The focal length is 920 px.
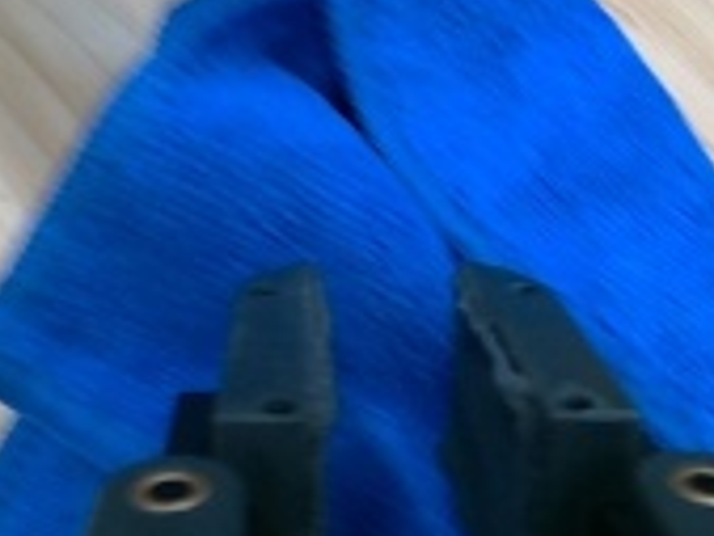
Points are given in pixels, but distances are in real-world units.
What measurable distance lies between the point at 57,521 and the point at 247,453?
5.6 cm

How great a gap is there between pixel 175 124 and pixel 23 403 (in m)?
0.04

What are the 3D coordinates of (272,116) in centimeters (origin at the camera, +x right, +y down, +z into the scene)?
(-1.0, -1.8, 11.1)

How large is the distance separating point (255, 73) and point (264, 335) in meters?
0.05

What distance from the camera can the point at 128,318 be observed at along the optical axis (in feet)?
0.36

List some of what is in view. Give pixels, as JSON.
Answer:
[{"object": "cloth", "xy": [602, 213]}]

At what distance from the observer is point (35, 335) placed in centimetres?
11.1

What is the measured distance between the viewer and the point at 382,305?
0.343ft

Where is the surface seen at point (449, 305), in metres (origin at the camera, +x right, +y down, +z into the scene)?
(0.010, 0.004, 0.105)

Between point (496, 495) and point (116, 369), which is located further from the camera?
point (116, 369)

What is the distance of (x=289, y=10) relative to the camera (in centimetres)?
13.2

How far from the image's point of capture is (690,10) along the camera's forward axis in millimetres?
244

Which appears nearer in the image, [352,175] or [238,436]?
[238,436]

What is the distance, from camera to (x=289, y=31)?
134mm

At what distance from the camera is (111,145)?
107 millimetres

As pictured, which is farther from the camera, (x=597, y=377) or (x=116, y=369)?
(x=116, y=369)

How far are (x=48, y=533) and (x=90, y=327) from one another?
2.7 centimetres

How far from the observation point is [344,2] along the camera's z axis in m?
0.14
